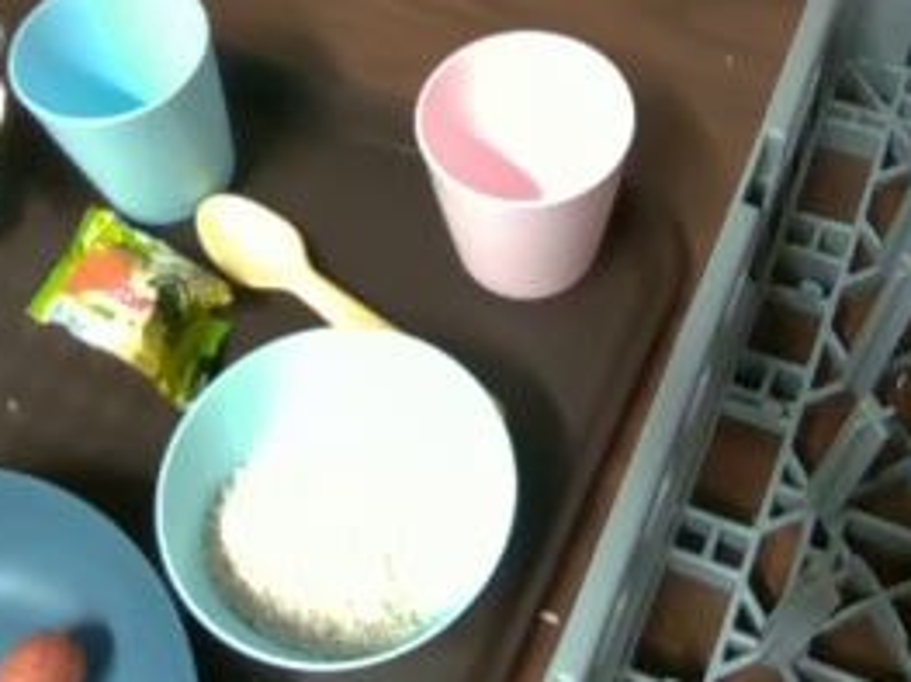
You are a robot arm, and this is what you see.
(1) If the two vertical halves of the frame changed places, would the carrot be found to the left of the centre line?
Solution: no
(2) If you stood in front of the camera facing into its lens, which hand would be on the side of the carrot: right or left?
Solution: right
